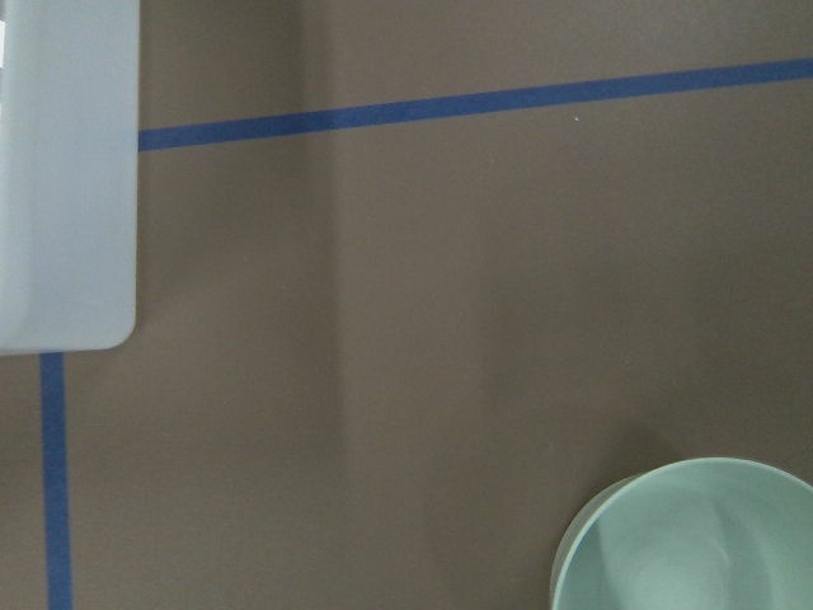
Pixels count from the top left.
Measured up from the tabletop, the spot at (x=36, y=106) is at 0.086 meters.
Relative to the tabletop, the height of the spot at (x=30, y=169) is 0.087 meters.
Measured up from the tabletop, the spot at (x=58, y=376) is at 0.000 meters.
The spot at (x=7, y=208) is 0.097 meters above the tabletop.
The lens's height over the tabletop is 0.253 meters.
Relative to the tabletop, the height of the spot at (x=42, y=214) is 0.079 meters.
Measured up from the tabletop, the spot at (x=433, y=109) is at 0.000 meters.
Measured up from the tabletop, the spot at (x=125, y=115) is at 0.017 meters.
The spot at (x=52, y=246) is 0.072 meters above the tabletop.
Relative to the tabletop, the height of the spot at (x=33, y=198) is 0.085 meters.
